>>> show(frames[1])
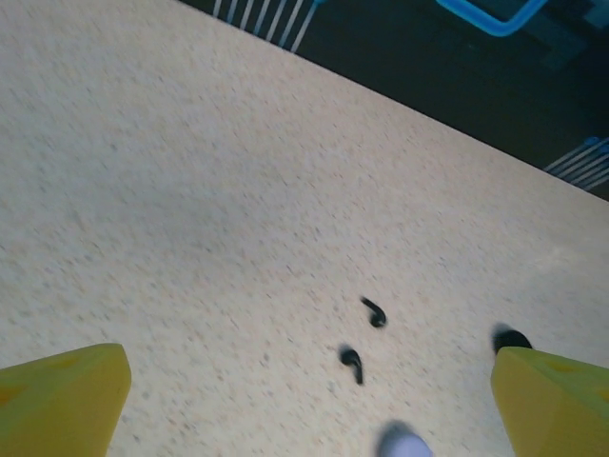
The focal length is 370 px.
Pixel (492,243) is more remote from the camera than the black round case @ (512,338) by 92 millimetres.
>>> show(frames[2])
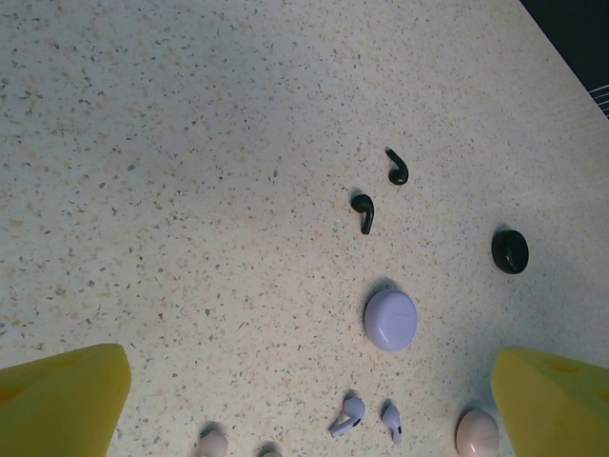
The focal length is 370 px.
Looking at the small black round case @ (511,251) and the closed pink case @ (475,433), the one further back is the small black round case.
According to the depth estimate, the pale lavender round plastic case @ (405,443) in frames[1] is 308 millimetres from the camera.
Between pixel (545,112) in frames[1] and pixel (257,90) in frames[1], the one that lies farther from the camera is pixel (545,112) in frames[1].
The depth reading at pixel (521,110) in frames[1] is 564 millimetres.
